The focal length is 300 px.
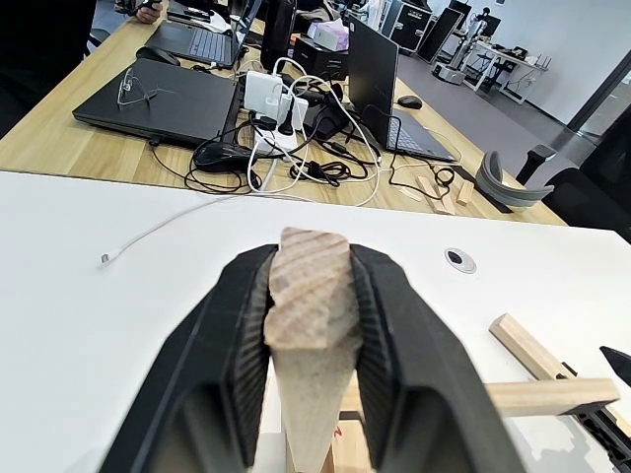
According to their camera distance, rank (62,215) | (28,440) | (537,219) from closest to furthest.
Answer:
(28,440)
(62,215)
(537,219)

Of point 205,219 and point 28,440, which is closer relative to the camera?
point 28,440

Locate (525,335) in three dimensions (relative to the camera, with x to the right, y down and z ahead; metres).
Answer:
(0.299, 0.130, 0.423)

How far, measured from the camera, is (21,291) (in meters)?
0.310

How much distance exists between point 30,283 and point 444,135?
3.717 ft

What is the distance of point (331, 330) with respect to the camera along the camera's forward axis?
0.071 meters

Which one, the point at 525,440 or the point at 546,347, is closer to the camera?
the point at 525,440

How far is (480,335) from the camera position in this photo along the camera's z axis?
0.434 meters

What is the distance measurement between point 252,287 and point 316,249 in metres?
0.025

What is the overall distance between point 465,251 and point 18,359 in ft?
2.141

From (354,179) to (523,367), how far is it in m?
0.452

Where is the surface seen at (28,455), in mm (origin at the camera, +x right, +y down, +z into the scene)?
(-220, 164, 223)

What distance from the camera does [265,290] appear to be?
76 mm

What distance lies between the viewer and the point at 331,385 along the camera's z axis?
0.081m

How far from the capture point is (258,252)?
0.277ft

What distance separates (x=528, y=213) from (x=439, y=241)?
0.405 metres

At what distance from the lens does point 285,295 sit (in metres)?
0.076

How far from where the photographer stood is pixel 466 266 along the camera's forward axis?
547 mm

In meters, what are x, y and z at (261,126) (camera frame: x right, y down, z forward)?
(-0.114, -0.259, 0.661)

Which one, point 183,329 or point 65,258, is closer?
point 183,329

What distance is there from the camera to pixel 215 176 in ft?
1.734

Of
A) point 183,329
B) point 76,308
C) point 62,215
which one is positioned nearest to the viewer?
point 183,329

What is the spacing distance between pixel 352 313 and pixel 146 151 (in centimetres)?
57.4
